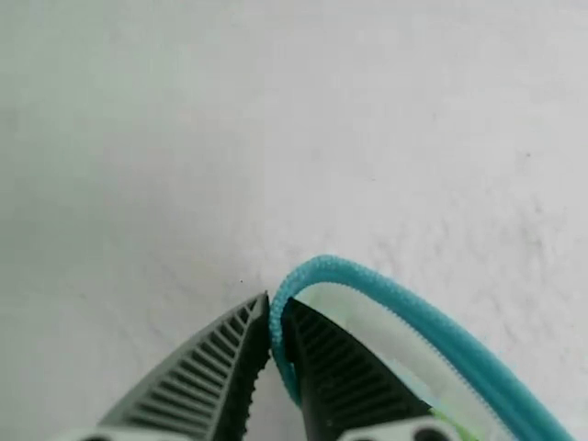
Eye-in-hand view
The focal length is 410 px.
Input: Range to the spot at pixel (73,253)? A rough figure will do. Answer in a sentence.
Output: The distance from the camera to the spot at pixel (73,253) comes out to 31 centimeters.
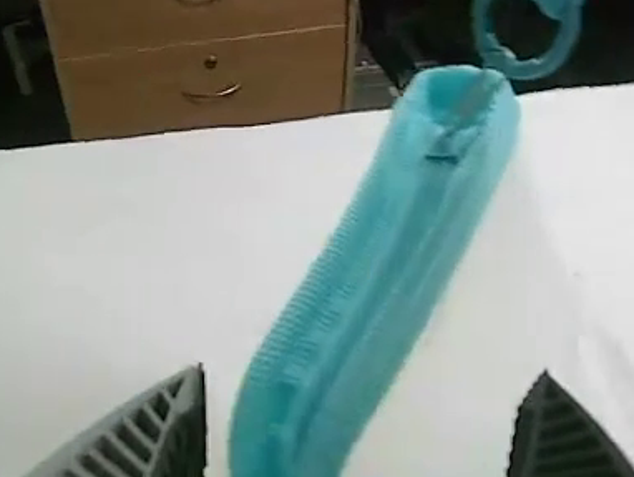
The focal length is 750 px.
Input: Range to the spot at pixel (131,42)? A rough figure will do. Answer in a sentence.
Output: The distance from the camera to the spot at pixel (131,42) comes out to 123 centimeters.
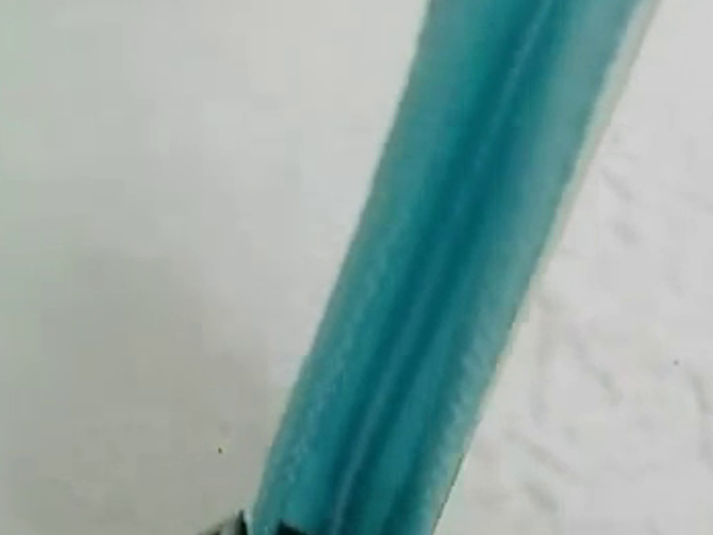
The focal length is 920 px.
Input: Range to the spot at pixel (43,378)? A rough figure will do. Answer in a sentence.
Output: The distance from the camera to the spot at pixel (43,378) comes out to 32 centimeters.
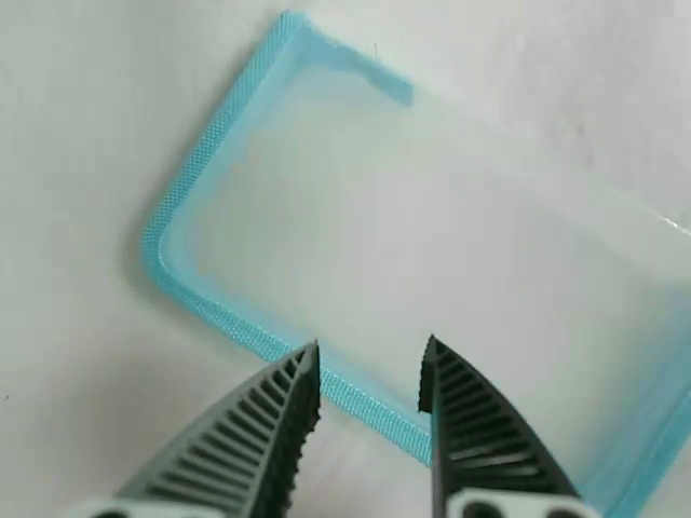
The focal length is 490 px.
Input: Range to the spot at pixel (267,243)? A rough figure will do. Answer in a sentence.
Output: The distance from the camera to the spot at pixel (267,243) comes out to 22 centimeters.
